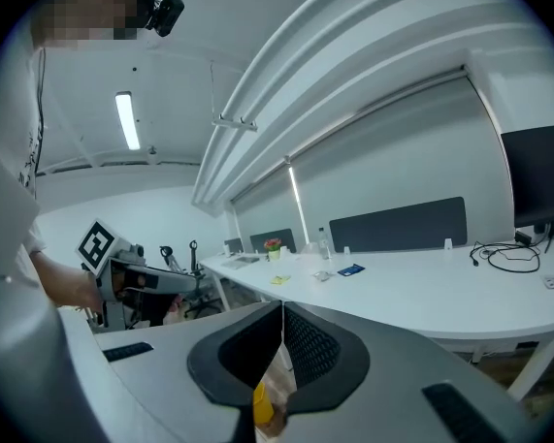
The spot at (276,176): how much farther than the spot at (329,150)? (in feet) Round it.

2

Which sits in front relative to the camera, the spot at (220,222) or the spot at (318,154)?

spot at (318,154)

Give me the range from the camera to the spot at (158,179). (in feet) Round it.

10

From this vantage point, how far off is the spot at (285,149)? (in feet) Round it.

5

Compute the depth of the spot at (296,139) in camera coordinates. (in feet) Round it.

4

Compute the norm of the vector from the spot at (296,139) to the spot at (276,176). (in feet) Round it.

2

